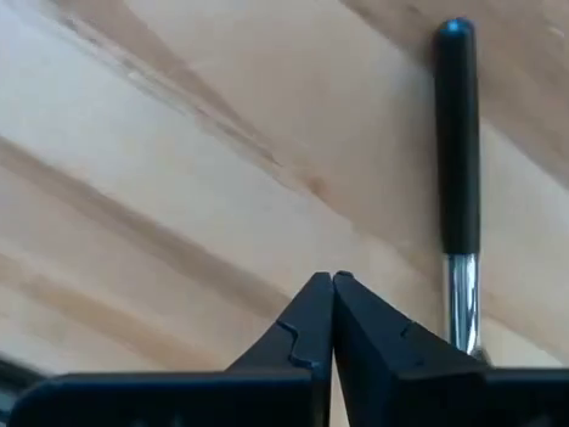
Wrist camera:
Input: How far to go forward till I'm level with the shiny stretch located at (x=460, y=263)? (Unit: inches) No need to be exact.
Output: roughly 1 in
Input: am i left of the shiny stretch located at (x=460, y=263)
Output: yes
